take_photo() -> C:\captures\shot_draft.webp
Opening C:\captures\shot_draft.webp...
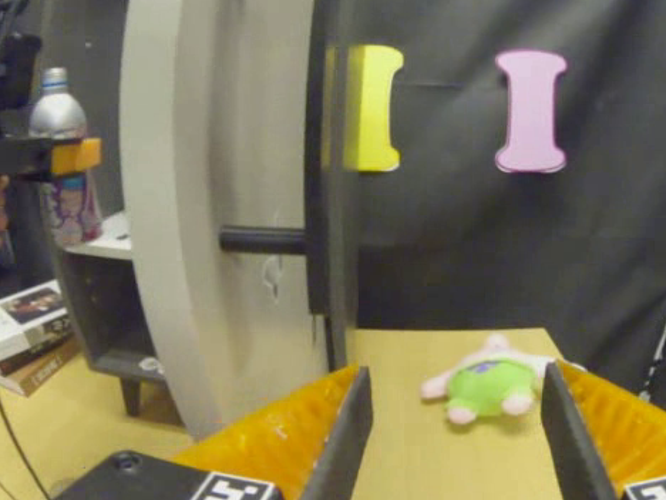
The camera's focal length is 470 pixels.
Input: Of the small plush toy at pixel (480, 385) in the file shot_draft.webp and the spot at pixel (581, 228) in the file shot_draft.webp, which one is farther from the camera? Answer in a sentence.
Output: Between the spot at pixel (581, 228) in the file shot_draft.webp and the small plush toy at pixel (480, 385) in the file shot_draft.webp, the object deeper in the scene is the spot at pixel (581, 228) in the file shot_draft.webp.
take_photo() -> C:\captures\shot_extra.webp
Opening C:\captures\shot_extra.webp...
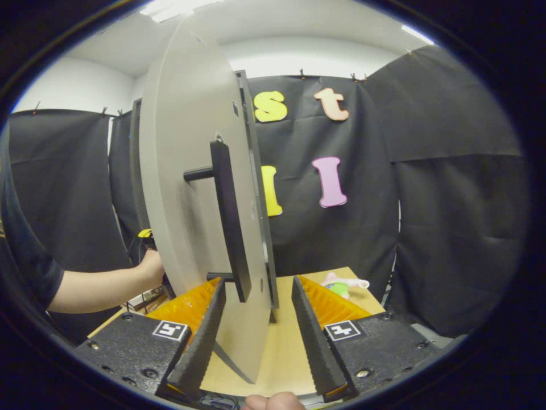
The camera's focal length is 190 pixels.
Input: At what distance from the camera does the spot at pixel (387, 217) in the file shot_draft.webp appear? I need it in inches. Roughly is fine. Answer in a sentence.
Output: The spot at pixel (387, 217) in the file shot_draft.webp appears at a camera distance of 37 inches.
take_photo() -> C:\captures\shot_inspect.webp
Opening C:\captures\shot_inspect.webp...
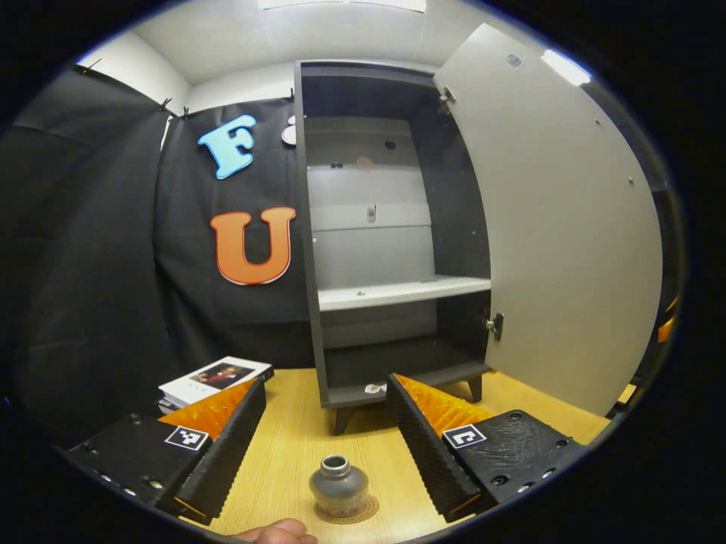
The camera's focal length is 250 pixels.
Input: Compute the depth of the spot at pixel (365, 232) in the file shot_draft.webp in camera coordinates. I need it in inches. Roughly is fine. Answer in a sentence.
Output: The spot at pixel (365, 232) in the file shot_draft.webp lies at roughly 37 inches from the camera.
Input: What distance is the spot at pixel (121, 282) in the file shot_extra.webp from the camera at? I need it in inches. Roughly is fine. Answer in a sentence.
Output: The spot at pixel (121, 282) in the file shot_extra.webp appears at a camera distance of 9 inches.
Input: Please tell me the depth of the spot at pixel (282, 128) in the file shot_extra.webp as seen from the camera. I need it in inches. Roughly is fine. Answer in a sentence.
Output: The spot at pixel (282, 128) in the file shot_extra.webp appears at a camera distance of 38 inches.
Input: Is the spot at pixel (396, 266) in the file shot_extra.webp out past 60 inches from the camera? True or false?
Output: false
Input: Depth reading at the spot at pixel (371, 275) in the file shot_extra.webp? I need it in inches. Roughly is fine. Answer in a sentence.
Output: The distance between the camera and the spot at pixel (371, 275) in the file shot_extra.webp comes out to 37 inches.
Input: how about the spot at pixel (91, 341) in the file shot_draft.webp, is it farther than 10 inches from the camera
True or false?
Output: true
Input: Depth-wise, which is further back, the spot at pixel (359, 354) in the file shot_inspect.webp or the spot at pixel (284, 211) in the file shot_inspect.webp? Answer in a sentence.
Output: In terms of distance to the camera, between the spot at pixel (359, 354) in the file shot_inspect.webp and the spot at pixel (284, 211) in the file shot_inspect.webp the larger belongs to the spot at pixel (284, 211) in the file shot_inspect.webp.
